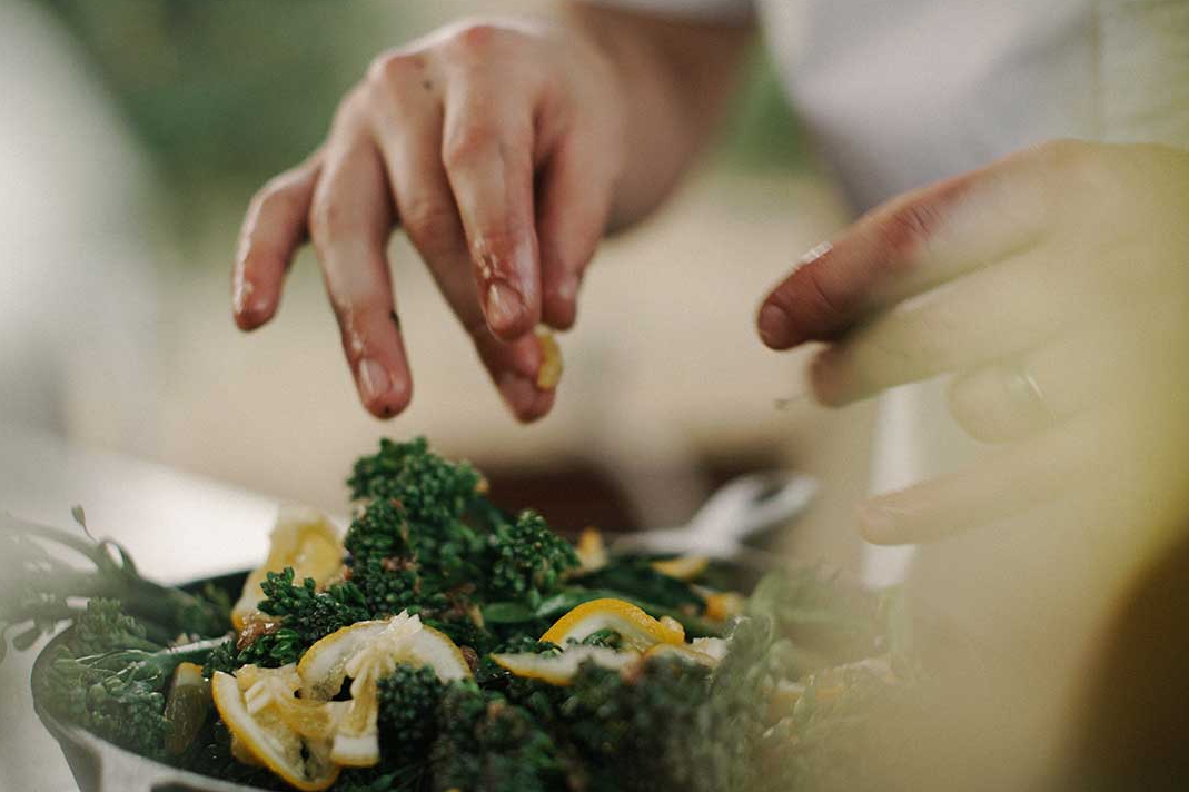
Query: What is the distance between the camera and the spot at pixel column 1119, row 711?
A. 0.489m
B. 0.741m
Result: A
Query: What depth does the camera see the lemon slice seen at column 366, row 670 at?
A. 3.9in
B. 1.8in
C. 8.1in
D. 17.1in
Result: D
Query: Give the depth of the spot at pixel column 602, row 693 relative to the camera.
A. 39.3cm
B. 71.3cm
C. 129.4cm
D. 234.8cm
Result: A
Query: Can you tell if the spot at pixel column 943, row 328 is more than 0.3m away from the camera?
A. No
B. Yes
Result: B
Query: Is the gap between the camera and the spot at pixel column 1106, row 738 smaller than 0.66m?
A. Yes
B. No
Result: A
